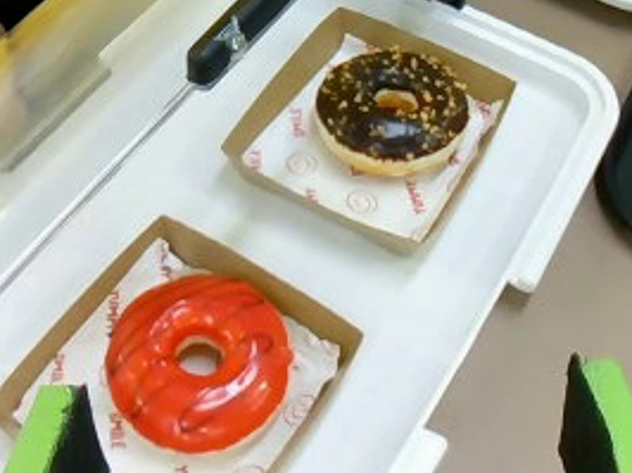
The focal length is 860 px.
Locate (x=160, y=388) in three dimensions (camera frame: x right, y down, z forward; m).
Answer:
(-0.072, 0.073, 0.399)

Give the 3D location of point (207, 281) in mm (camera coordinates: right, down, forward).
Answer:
(-55, 24, 438)

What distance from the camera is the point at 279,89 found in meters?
0.524

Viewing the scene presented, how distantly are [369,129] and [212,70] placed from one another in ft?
0.712

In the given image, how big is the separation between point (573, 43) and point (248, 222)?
276mm

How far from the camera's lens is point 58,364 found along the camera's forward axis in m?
0.426

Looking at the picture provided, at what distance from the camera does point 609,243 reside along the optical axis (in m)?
0.503

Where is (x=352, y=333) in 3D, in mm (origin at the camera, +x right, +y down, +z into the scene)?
(18, 49, 427)

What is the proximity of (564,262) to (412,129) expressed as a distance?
0.394 ft

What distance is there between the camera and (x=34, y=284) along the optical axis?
46.6 centimetres

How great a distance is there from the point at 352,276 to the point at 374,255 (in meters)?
0.019

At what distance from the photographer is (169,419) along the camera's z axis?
1.289 ft

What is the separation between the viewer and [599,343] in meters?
0.467

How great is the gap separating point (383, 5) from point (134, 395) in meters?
0.321

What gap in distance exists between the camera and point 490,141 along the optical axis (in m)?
0.529

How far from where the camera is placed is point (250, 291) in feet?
1.440

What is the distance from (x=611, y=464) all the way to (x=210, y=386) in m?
0.303

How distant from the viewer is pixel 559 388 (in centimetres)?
45.2

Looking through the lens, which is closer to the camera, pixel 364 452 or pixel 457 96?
pixel 364 452
